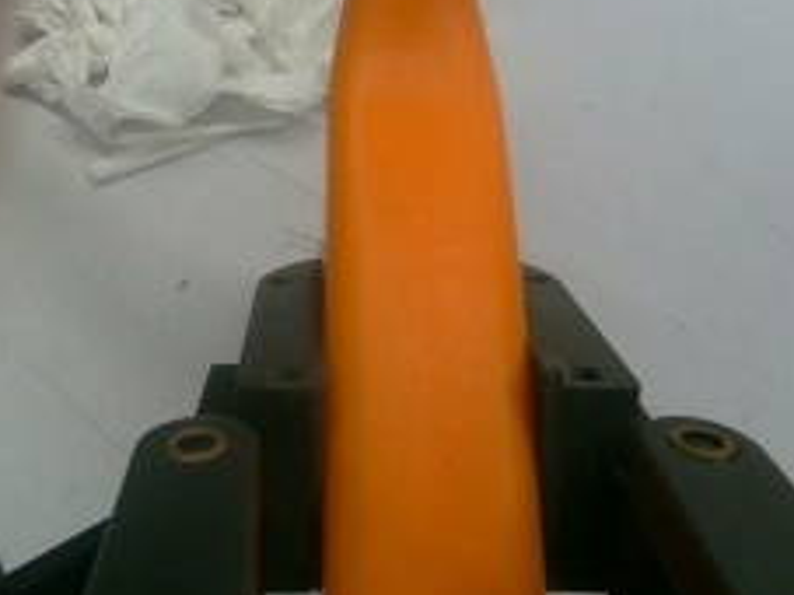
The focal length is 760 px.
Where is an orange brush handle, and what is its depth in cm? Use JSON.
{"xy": [435, 586], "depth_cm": 7.3}
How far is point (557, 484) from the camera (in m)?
0.078
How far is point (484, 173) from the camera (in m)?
0.097
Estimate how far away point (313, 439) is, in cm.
7.8
